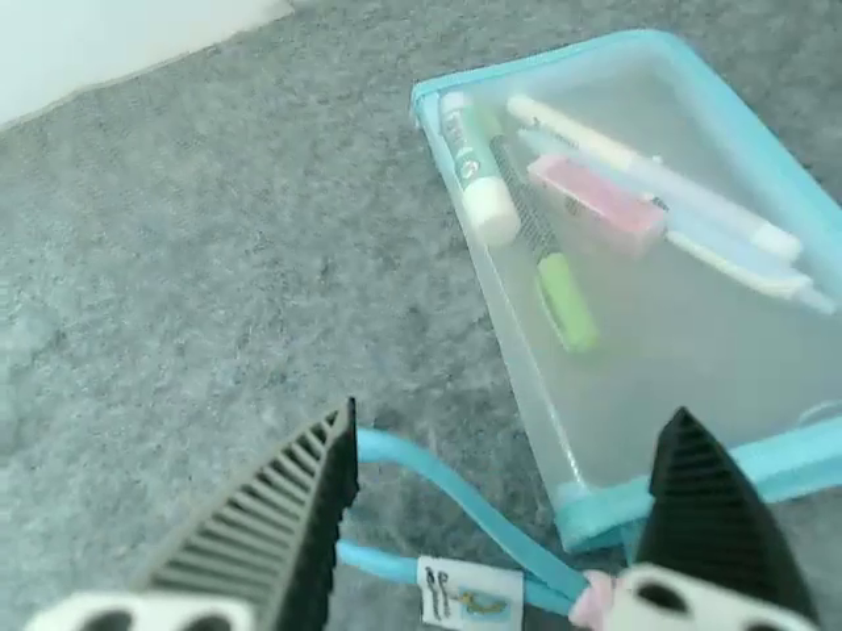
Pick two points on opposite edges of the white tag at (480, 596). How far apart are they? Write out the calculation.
Real size ≈ 3.0 cm
Opposite edges: (423, 592), (523, 600)
Size in the image = √((523 - 423)² + (600 - 592)²) = 100 px
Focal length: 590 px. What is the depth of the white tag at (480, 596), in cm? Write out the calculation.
Distance from the camera = focal length × real size / size in the image = 590 × 3.0 / 100 = 17.7 cm
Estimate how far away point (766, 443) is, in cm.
16.5
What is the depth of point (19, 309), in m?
0.295
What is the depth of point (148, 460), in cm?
23.1
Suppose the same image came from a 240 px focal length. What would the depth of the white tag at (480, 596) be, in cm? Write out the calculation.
Distance from the camera = focal length × real size / size in the image = 240 × 3.0 / 100 = 7.2 cm
